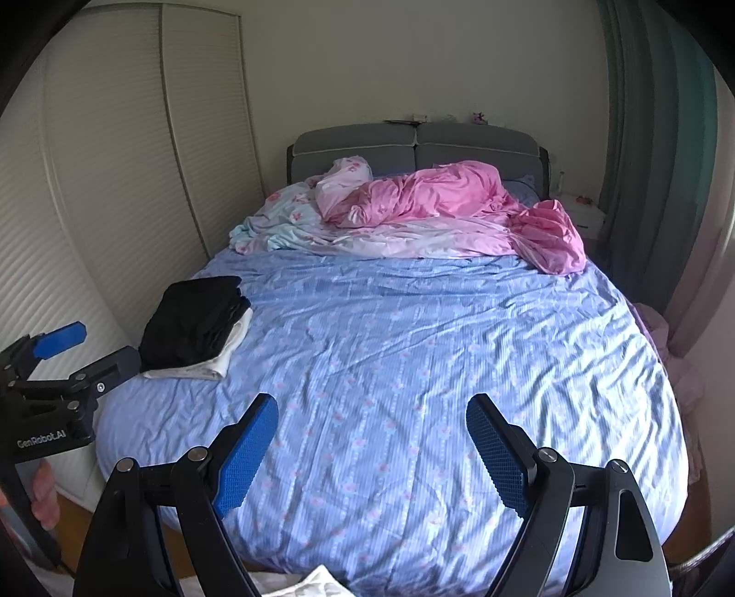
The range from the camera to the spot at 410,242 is 0.893 metres.
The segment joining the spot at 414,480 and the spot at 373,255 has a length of 0.668 metres.
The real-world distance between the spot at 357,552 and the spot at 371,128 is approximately 2.157 metres.
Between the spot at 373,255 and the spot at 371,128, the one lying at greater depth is the spot at 371,128.
